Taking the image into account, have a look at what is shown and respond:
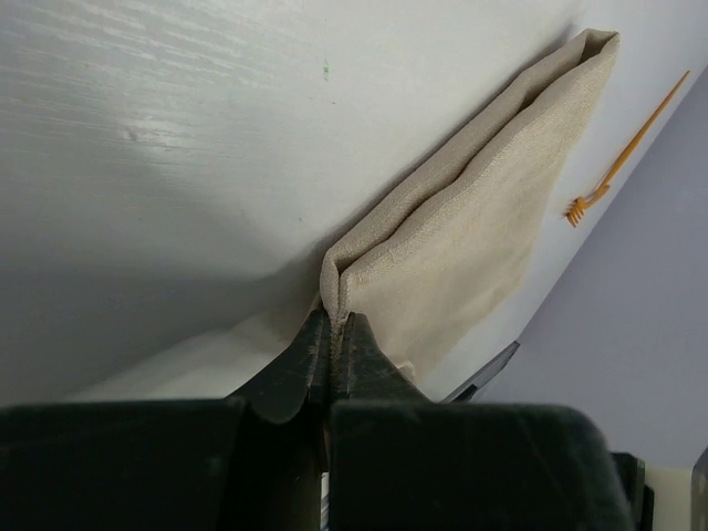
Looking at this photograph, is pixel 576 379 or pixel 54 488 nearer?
pixel 54 488

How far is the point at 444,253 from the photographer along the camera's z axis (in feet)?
0.73

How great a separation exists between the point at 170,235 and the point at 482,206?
16.1cm

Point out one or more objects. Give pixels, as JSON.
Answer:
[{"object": "doubled hem", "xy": [476, 221]}]

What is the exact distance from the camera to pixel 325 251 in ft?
0.51

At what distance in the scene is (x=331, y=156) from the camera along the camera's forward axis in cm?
12.7

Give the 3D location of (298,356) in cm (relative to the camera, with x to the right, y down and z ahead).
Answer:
(-1.4, 2.0, 10.1)

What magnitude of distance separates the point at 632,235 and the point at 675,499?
607 mm

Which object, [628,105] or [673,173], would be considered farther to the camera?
[673,173]

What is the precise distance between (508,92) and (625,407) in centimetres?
77.6

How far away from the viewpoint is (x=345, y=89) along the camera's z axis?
0.12 meters

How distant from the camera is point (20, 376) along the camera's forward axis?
3.69 inches

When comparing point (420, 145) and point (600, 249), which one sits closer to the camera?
point (420, 145)

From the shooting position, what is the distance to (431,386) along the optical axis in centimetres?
47.1

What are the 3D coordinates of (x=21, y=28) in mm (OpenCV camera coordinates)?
(-48, -35, 61)

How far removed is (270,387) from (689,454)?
34.96 inches

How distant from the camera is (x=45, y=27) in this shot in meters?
0.06

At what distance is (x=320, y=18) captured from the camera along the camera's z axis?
97 millimetres
